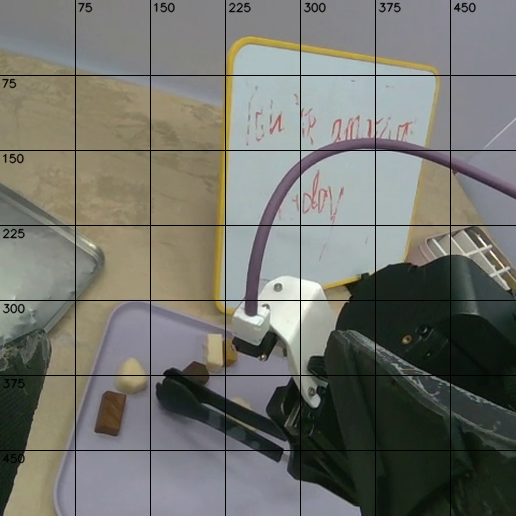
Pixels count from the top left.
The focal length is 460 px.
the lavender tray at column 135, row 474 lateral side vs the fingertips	left
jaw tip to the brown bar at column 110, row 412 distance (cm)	28.7
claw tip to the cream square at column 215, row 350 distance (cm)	33.2
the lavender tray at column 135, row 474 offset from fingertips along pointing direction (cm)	5.0
